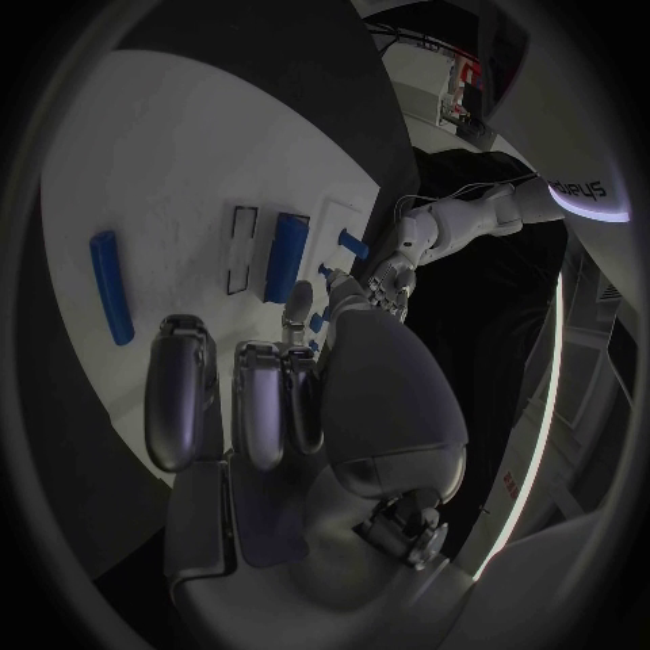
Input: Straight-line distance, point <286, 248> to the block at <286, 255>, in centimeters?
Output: Roughly 0.5 cm
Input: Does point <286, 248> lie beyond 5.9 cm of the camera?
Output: Yes
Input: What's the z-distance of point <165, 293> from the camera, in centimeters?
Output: Roughly 9.4 cm
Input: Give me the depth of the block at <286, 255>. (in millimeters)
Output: Roughly 141 mm
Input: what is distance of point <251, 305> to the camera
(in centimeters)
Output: Roughly 17.5 cm
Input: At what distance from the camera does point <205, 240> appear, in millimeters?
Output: Roughly 104 mm
